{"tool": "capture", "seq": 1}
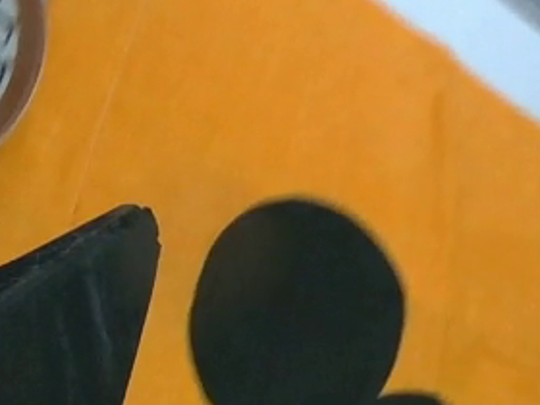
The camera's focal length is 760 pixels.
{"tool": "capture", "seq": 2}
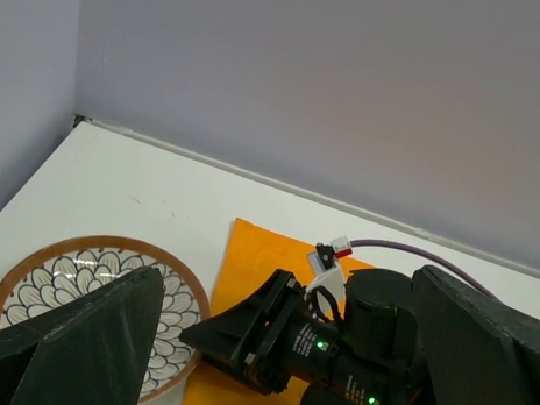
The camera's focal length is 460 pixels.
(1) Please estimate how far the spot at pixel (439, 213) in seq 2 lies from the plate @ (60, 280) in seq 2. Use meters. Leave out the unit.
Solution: 0.609
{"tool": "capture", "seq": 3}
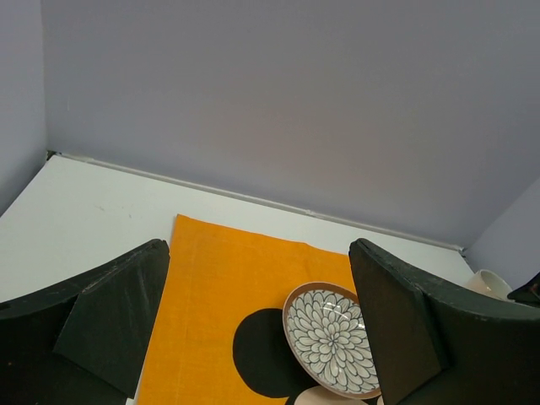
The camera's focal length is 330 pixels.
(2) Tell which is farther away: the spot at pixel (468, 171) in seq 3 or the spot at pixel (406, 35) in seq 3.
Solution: spot at pixel (468, 171) in seq 3
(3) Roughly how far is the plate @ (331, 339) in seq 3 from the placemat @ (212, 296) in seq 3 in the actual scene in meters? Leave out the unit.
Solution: 0.214
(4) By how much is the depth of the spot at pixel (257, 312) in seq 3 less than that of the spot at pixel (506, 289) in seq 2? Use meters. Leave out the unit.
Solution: 0.207
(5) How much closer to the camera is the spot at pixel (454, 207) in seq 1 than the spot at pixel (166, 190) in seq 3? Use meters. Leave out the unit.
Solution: 0.179
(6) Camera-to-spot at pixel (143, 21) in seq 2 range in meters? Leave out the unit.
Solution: 0.660
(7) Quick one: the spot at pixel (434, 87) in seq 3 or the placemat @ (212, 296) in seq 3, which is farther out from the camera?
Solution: spot at pixel (434, 87) in seq 3
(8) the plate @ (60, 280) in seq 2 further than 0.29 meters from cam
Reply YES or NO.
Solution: YES.
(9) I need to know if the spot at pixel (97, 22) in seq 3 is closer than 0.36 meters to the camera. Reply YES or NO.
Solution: NO.
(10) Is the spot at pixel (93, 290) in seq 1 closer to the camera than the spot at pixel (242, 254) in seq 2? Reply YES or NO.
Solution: YES.
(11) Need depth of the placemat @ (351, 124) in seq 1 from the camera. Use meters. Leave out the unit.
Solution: 0.506
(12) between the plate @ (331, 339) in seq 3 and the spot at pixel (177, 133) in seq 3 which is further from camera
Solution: spot at pixel (177, 133) in seq 3
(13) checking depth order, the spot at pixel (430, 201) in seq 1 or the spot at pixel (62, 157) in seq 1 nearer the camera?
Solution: spot at pixel (62, 157) in seq 1
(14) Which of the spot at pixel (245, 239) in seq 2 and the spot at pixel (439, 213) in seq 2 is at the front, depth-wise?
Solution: spot at pixel (245, 239) in seq 2
